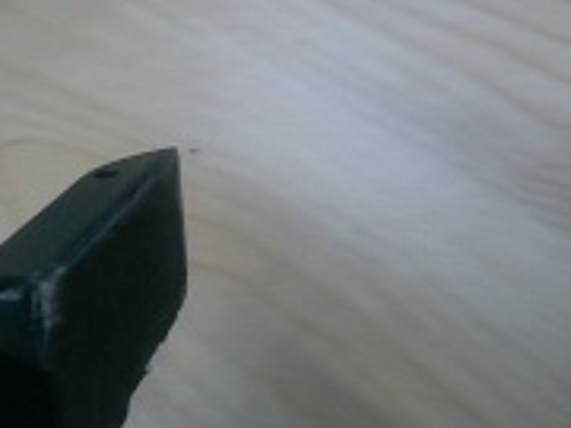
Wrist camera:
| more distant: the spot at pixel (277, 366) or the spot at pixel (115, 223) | spot at pixel (277, 366) |
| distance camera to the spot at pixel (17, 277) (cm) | 6.9 |
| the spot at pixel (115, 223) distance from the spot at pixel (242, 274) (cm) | 5.0 |
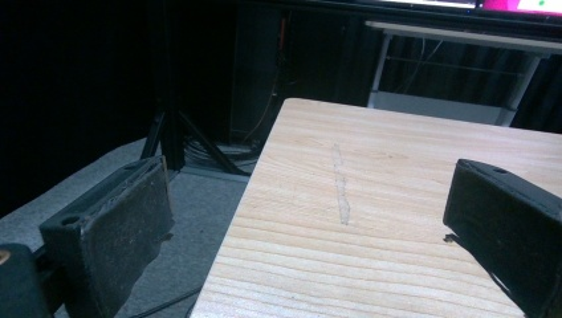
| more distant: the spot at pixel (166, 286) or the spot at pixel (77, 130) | spot at pixel (77, 130) |
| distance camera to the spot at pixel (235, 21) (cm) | 113.2 |
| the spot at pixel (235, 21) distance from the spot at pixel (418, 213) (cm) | 109.9 |
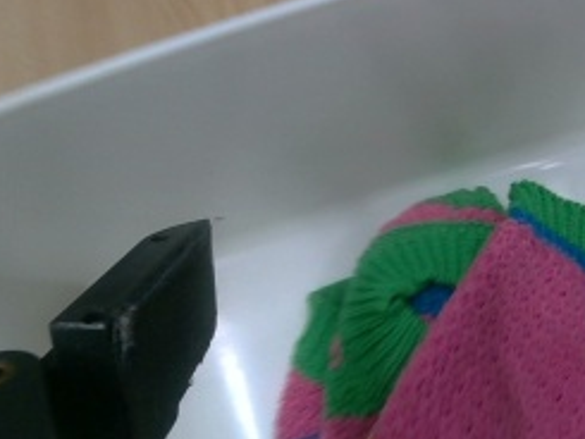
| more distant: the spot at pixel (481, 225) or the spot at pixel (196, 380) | spot at pixel (196, 380) |
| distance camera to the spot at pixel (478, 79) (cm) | 15.2 |
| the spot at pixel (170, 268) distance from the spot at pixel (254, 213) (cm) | 10.5 |
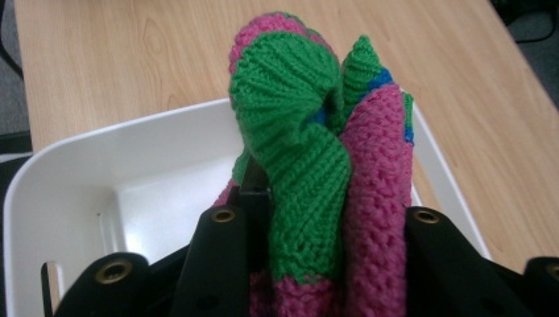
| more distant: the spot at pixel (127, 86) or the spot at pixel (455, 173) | spot at pixel (455, 173) |
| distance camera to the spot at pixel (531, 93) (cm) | 38.0 |
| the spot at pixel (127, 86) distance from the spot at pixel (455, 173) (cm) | 35.8 |
